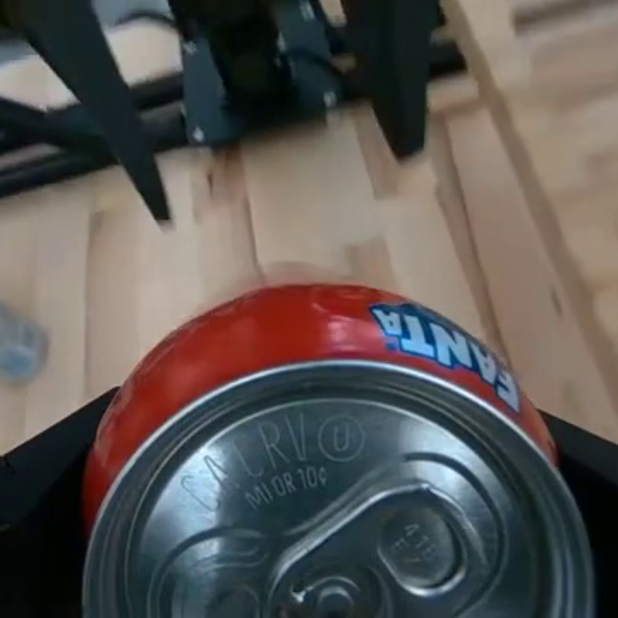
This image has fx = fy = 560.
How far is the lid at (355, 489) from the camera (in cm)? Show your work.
True size: about 5.1 cm
Endpoints: (112, 489), (565, 489)
Size in pixels = 565 - 112 = 453 px
Distance from the camera = focal length * true size / size in pixels = 560 * 5.1 / 453 = 6.3 cm
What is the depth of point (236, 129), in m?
0.425
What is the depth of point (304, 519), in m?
0.062
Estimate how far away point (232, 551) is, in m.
0.063
